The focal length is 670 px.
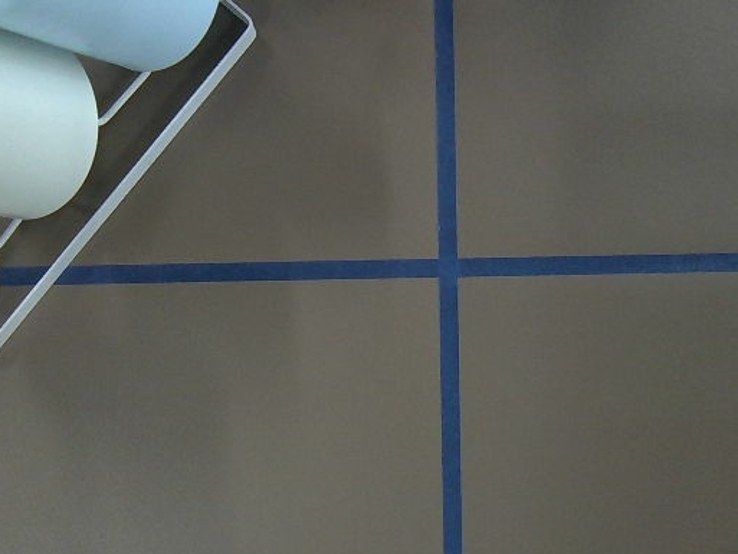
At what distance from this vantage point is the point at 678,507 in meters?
0.354

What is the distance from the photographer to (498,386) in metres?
0.353

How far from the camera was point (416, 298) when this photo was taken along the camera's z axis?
1.156ft

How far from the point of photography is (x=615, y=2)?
35.8 cm

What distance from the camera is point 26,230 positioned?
0.347 metres

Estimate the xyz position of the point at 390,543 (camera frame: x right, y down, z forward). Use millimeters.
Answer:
(11, 141, 350)

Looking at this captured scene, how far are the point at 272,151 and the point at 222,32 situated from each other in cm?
6.6

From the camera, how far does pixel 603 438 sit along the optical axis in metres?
0.353

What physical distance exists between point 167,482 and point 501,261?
211mm

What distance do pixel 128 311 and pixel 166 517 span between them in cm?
11.1

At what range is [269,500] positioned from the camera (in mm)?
349

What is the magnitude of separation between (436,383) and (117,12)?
226 millimetres

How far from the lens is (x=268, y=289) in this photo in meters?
0.351

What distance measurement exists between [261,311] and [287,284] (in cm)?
2.0

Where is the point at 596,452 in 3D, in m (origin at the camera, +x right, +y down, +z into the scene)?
(0.120, 0.093, 0.353)

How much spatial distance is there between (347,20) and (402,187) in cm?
9.1

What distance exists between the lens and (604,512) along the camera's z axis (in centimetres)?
35.3

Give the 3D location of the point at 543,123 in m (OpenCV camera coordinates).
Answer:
(0.091, -0.080, 0.356)
